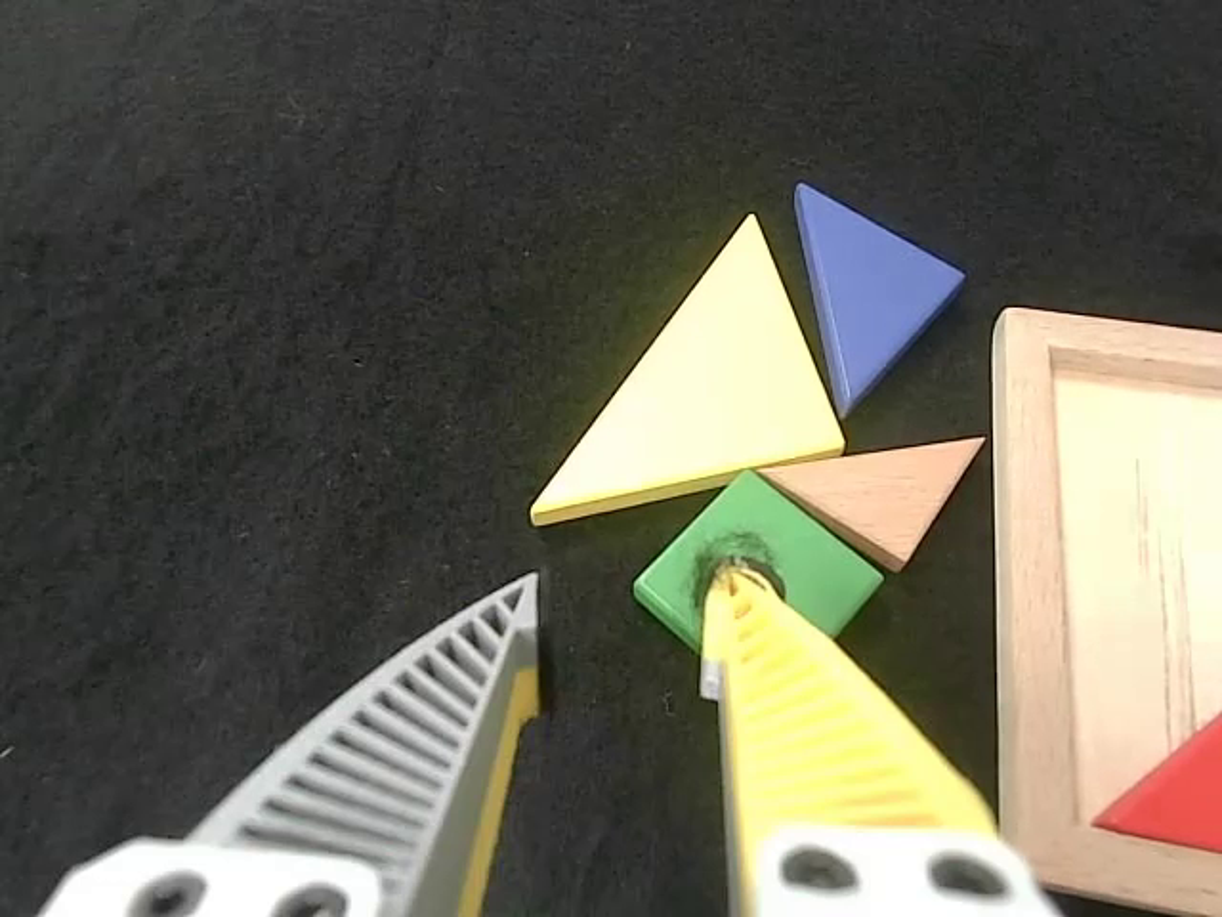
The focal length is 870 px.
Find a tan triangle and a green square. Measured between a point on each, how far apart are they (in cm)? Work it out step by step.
Tan triangle: at (881, 501), depth ≈ 17.7 cm
Green square: at (753, 524), depth ≈ 17.2 cm
Gap in the image plane ≈ 2.7 cm
Depth gap = 17.7 - 17.2 = 0.5 cm
Distance = sqrt(gap in the image plane^2 + depth gap^2) = sqrt(2.7^2 + 0.5^2) = 2.7 cm
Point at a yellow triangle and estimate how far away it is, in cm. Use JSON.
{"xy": [722, 396], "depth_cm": 18.8}
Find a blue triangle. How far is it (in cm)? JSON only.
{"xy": [881, 287], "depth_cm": 20.0}
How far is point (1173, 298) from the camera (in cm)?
20.3
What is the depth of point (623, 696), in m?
0.17
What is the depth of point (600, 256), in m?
0.22
